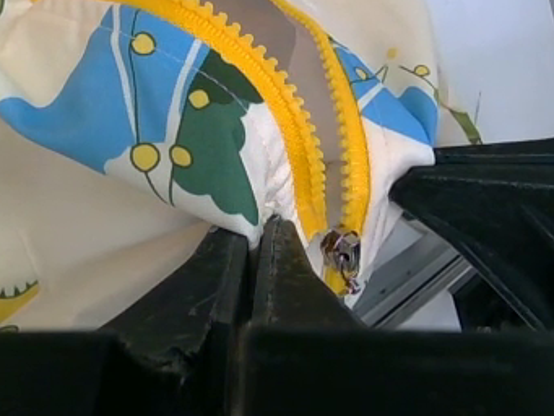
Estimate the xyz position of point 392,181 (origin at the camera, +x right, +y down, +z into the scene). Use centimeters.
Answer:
(3.2, -0.8, 17.8)

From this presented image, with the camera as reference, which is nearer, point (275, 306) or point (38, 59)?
point (275, 306)

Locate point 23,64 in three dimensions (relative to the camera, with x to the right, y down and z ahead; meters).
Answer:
(-0.066, -0.038, 0.165)

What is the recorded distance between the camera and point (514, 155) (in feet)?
0.591

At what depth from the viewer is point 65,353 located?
0.037 m

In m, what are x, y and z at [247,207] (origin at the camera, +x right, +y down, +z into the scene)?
(-0.006, 0.000, 0.138)

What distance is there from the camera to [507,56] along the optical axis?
624mm

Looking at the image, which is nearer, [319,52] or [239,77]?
[239,77]

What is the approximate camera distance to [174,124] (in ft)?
0.472

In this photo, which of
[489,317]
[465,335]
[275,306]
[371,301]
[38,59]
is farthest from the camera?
[489,317]

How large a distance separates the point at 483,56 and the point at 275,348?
23.86 inches

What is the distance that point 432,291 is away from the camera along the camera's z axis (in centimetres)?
49.6

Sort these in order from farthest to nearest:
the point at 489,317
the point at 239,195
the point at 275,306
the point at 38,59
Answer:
the point at 489,317 > the point at 38,59 > the point at 239,195 > the point at 275,306

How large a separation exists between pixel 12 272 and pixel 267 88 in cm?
14.3

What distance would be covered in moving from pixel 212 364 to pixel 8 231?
7.46 inches

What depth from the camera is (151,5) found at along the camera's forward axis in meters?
0.149

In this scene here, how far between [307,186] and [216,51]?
0.039m

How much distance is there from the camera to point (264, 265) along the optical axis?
10.9 cm

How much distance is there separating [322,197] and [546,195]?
0.065 meters

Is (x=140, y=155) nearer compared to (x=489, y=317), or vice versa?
(x=140, y=155)

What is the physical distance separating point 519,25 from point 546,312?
527mm

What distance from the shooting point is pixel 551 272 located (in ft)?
0.646

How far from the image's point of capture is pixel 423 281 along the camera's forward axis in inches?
19.37
